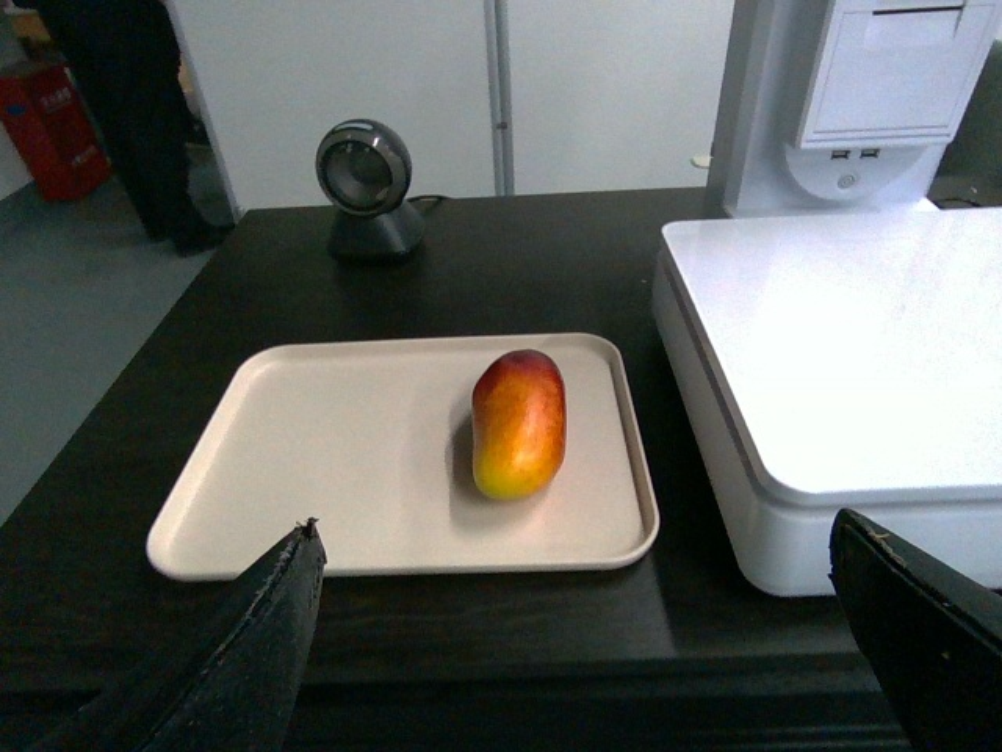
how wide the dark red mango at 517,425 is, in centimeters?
5.9 centimeters

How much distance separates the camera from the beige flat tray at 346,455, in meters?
0.435 meters

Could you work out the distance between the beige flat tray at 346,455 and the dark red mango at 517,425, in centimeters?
13.4 centimeters

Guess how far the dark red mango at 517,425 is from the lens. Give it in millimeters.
375 millimeters

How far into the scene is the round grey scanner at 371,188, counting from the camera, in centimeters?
63.2 centimeters

